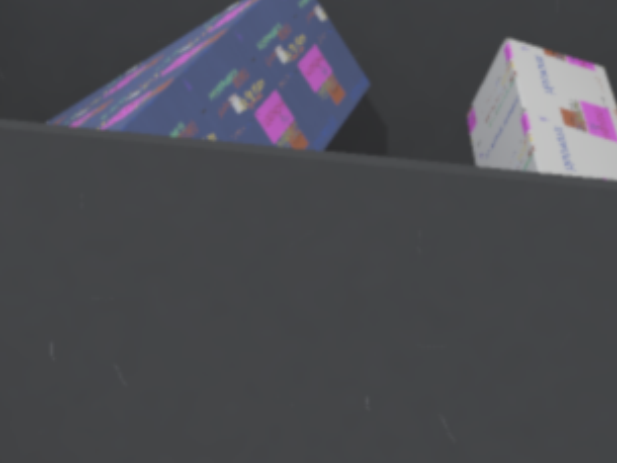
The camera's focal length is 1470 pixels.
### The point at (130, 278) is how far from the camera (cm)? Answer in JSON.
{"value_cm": 39.4}

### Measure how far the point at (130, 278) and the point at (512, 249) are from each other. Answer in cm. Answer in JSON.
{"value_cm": 10.2}

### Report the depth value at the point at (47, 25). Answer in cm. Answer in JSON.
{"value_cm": 69.8}

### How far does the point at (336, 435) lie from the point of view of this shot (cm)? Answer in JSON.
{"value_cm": 39.4}

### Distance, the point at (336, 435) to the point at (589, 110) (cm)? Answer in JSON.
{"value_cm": 22.5}

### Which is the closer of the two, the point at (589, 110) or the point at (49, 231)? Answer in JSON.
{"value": "point at (49, 231)"}

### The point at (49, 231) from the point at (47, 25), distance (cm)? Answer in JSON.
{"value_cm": 32.2}

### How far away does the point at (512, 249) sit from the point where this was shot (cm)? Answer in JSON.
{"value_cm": 36.4}

